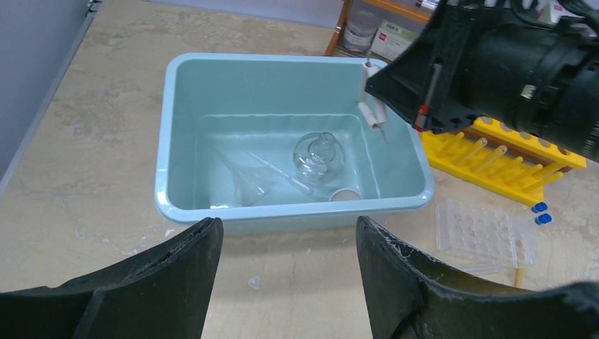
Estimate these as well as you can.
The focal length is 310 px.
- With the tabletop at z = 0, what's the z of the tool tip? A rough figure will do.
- ~28 centimeters
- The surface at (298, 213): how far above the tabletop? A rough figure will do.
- ~14 centimeters
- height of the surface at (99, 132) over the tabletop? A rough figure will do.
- ~0 centimeters
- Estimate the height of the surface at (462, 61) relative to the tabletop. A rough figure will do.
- ~30 centimeters
